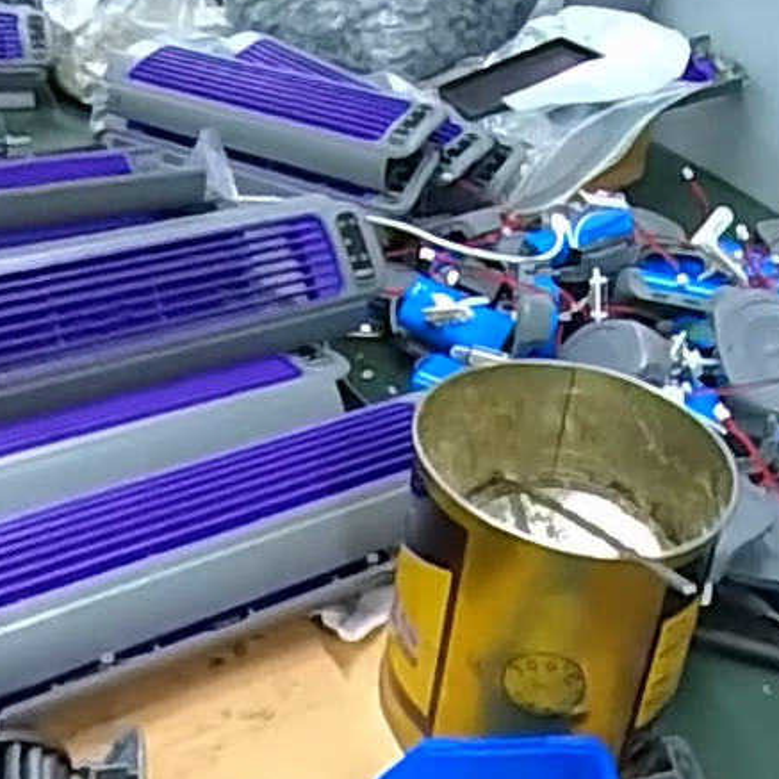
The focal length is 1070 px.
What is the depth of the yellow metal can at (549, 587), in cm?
43.0
